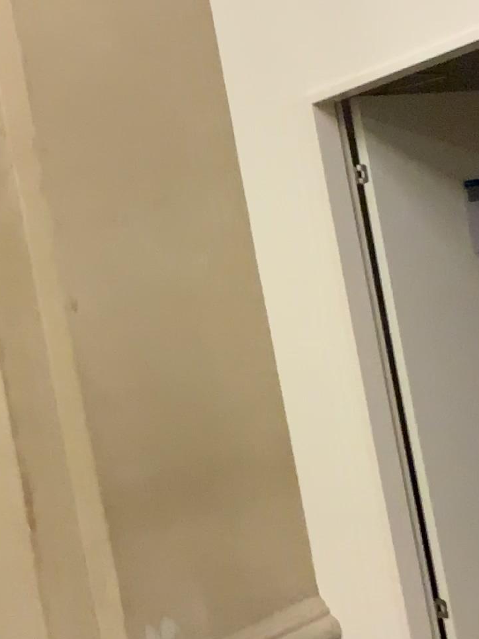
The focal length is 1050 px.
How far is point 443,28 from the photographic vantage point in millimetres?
2975

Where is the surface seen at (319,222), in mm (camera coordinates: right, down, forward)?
(267, -326, 3508)

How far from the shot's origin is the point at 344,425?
3571mm

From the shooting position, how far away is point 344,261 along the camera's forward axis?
3.49 meters

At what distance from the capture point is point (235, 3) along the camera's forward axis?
364 cm

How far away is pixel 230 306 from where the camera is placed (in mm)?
3790

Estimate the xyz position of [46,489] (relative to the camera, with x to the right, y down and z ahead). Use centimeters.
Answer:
(-63, 55, 346)

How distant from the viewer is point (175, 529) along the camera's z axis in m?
3.57

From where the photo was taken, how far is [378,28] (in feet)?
10.3

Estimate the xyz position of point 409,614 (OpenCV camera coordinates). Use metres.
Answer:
(0.57, 0.99, 3.58)

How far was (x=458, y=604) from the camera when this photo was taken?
371 centimetres

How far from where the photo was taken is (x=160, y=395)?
358cm
